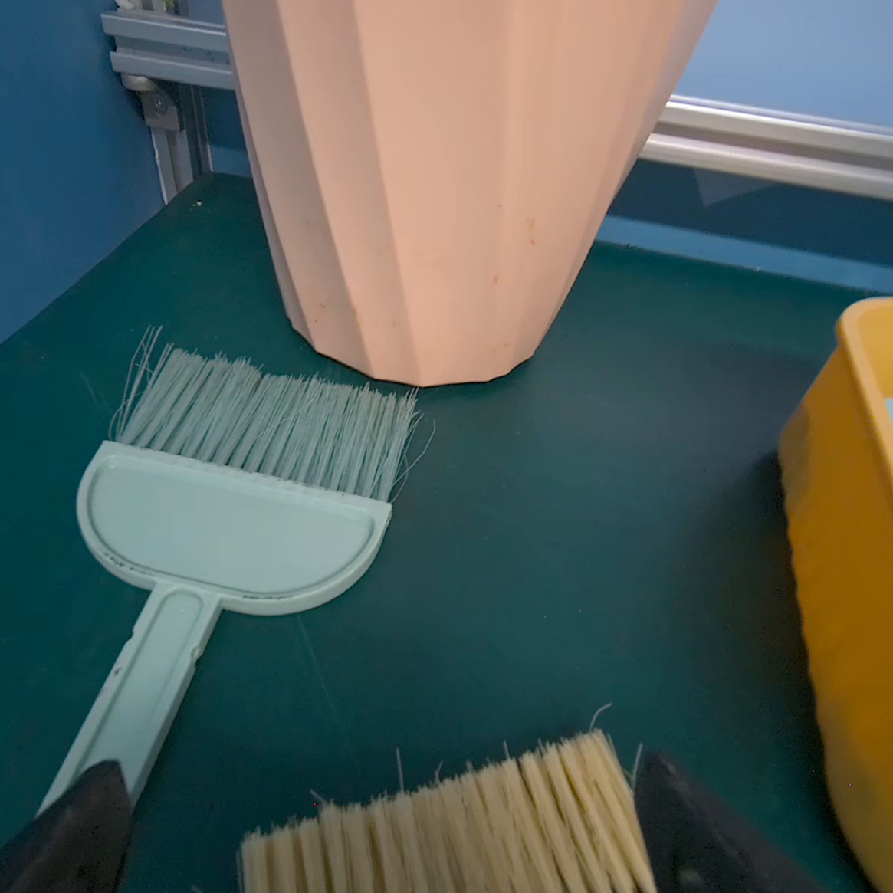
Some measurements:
How far must the end effector travel sideways and vertically to aim directly at the peach flowerpot at (x=435, y=173), in cm? Reply in plain English.
2 centimeters right and 9 centimeters up in the gripper's frame.
Distance, please: fingertips to the grey-green brush at (x=236, y=530). [cm] Reply in plain English.
Looks like 10 centimeters.
Distance of the yellow box at (x=865, y=579) from the gripper fingertips, in cm? Reply in plain English.
approx 15 centimeters
